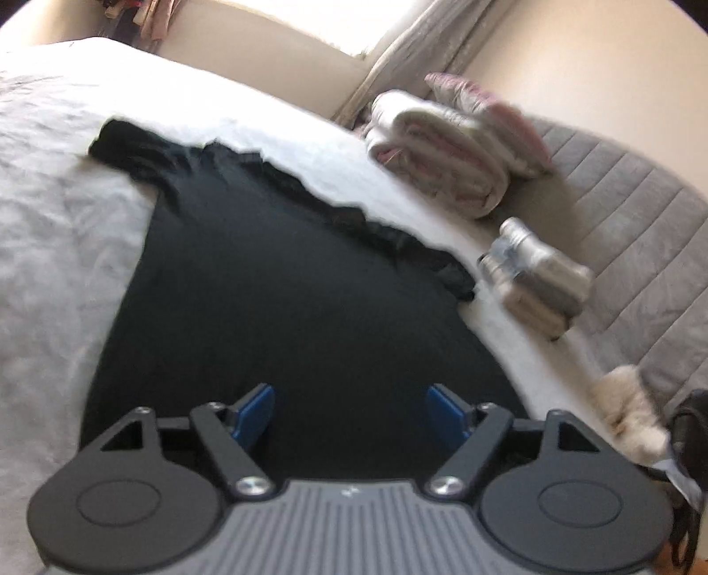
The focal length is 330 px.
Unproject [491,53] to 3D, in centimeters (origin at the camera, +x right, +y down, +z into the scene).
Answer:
(104.8, -190.2, 170.2)

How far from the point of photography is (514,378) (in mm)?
335

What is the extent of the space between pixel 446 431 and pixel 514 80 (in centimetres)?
219.7

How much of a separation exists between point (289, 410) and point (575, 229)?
3.580ft

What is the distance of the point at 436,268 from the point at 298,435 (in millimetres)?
346

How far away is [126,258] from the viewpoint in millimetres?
176

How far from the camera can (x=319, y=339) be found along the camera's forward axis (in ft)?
0.708

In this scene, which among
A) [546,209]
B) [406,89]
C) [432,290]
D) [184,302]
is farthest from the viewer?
[406,89]

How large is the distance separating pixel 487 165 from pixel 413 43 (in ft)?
4.998

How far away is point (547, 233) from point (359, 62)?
6.223 feet

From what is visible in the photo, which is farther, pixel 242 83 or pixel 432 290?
pixel 242 83

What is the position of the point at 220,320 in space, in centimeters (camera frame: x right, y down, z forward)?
(-7.4, 0.5, 18.1)

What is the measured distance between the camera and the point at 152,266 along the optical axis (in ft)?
0.593

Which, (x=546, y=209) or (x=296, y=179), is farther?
(x=546, y=209)

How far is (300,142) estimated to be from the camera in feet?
2.241

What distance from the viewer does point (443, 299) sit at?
38.5 centimetres

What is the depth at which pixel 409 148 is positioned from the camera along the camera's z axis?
95.8cm

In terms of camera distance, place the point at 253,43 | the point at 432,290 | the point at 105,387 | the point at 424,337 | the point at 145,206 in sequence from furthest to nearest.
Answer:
the point at 253,43 > the point at 432,290 > the point at 424,337 > the point at 145,206 > the point at 105,387

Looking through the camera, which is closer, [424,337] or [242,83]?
[424,337]

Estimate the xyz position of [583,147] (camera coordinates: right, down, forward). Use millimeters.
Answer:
(916, -642, 933)

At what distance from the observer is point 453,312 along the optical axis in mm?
371

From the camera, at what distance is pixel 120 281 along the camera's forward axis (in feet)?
0.529

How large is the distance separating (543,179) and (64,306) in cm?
137.9
